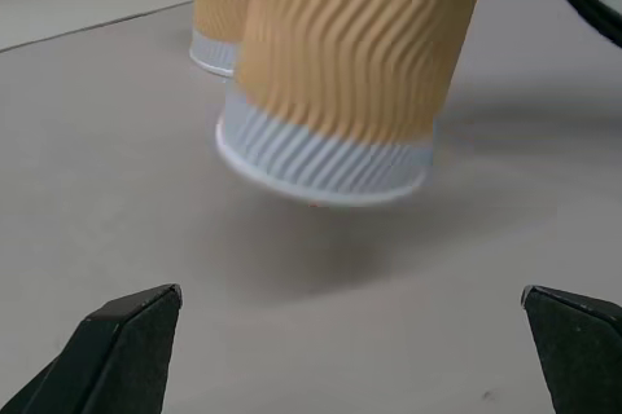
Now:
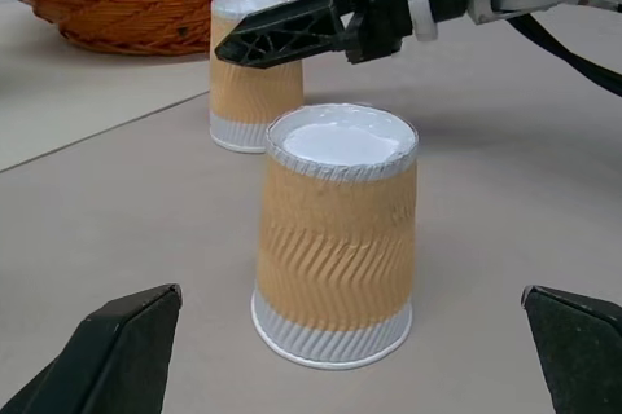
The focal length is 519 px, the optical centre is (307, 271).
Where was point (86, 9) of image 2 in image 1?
out of view
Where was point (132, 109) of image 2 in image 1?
[86, 18]
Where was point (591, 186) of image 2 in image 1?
[566, 124]
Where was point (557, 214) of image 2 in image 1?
[532, 147]
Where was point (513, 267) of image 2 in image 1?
[488, 194]
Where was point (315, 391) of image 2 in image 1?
[283, 305]
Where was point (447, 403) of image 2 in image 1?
[420, 319]
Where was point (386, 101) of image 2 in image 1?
hidden
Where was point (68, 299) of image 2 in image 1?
[11, 205]
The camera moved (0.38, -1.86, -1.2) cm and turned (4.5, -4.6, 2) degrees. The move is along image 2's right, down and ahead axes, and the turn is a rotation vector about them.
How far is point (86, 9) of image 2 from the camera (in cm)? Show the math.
In image 1: out of view, so can't triangulate
Depth by eye ~ 42.8 cm
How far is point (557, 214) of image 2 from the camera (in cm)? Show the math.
In image 1: (532, 147)
Lens distortion: small
Without the rotation = (532, 147) rotated by (-4.5, 4.6, -2) degrees = (575, 177)
Disparity in y = 177 - 214 = -37 px
Pixels from centre = 177 - 271 = -94 px
Depth = (focal length * move down - pixels from centre * move ahead) / disparity = (519 * (-1.86) - (-94) * (-1.2)) / (-37) = (-965.34 - 112.8) / (-37) = -1078.14 / (-37) = 29.1 cm
